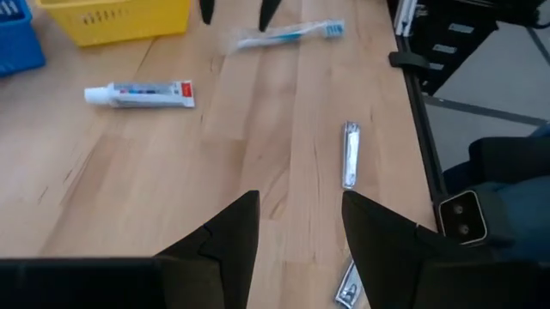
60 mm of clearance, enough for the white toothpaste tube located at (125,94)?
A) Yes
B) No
A
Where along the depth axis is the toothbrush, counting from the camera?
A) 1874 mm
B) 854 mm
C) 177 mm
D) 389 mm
D
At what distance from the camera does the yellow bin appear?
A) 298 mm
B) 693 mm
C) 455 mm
A
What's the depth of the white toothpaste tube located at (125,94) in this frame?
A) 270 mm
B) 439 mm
A
